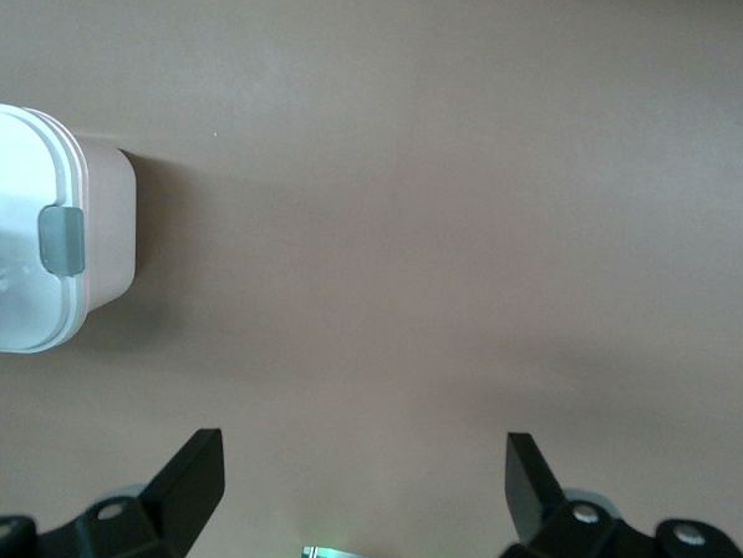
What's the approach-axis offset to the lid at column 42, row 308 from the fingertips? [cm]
29.9 cm.
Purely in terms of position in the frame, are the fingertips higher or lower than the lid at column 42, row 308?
Lower.
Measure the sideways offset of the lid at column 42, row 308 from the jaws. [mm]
331 mm left.
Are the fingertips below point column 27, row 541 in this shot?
No.
